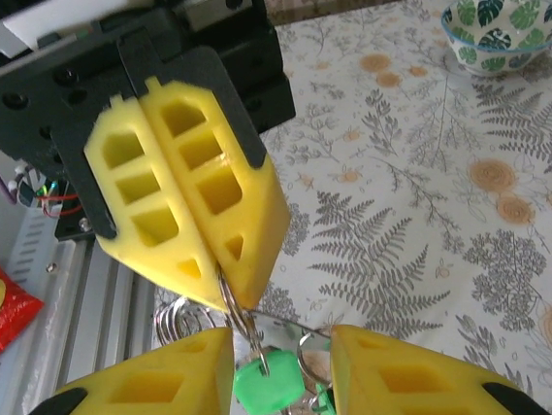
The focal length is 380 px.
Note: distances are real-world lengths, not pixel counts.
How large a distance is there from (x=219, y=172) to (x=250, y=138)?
1.3cm

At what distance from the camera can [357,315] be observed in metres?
0.293

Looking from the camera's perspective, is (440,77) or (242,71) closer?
(242,71)

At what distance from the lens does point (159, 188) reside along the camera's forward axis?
0.106m

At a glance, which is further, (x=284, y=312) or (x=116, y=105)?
(x=284, y=312)

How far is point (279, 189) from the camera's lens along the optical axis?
107 mm

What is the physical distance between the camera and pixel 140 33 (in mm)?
109

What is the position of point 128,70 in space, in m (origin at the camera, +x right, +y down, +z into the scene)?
(-0.042, -0.039, 0.106)

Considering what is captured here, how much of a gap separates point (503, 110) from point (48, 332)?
19.30 inches

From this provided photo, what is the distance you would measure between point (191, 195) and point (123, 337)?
0.863ft

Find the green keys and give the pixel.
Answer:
[266, 384]

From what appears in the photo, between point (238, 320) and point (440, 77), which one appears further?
point (440, 77)

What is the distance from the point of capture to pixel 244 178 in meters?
0.101

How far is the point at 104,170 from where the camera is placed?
10.2 cm

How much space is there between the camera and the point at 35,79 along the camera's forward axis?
106 mm

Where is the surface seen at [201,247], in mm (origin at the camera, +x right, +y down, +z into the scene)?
(-19, 10, 97)

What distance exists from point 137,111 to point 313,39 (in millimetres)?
494

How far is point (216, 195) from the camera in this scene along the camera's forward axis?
0.345ft
